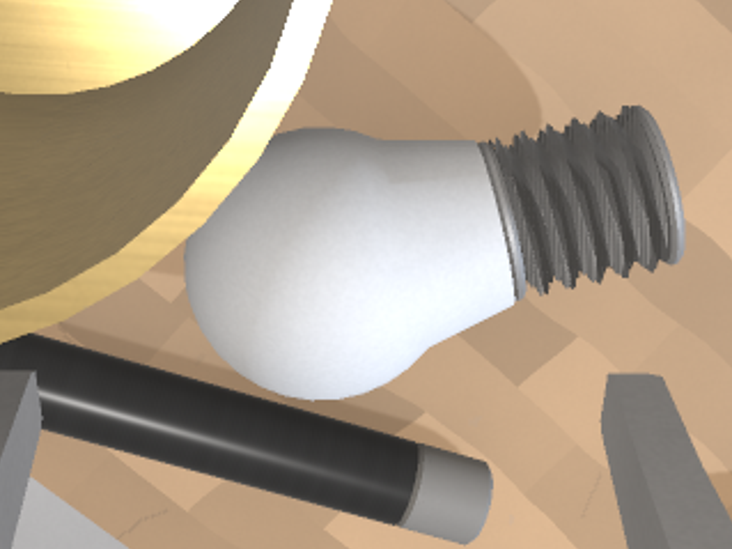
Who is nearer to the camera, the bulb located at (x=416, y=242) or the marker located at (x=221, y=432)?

The bulb

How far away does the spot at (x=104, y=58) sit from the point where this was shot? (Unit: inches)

7.7 inches

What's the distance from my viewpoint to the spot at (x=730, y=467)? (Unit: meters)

0.236 meters

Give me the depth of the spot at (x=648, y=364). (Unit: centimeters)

22.7 centimeters

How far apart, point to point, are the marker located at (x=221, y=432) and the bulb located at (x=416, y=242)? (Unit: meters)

0.055 meters

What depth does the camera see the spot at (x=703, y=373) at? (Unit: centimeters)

22.9 centimeters

